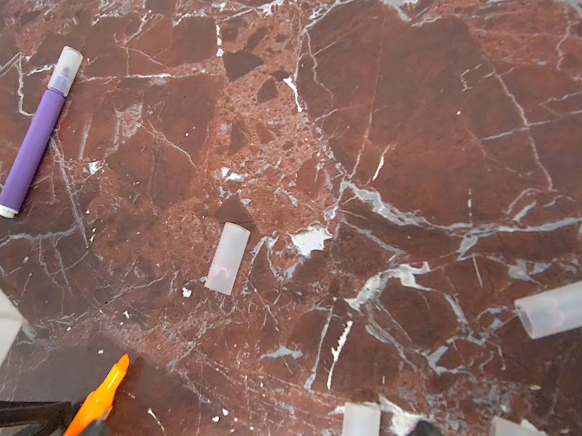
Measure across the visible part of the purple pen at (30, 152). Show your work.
Physical span ≈ 13.7 cm
Endpoints: (4, 216), (74, 49)
Apparent span = √((74 - 4)² + (216 - 49)²) = 181 px
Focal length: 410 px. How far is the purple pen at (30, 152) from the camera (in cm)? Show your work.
Depth = focal length · physical span / apparent span = 410 · 13.7 / 181 = 31.0 cm
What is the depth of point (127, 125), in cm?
29.9
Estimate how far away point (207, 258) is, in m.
0.241
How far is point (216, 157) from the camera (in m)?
0.261
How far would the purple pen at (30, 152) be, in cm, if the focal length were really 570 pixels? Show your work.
Depth = focal length · physical span / apparent span = 570 · 13.7 / 181 = 43.1 cm
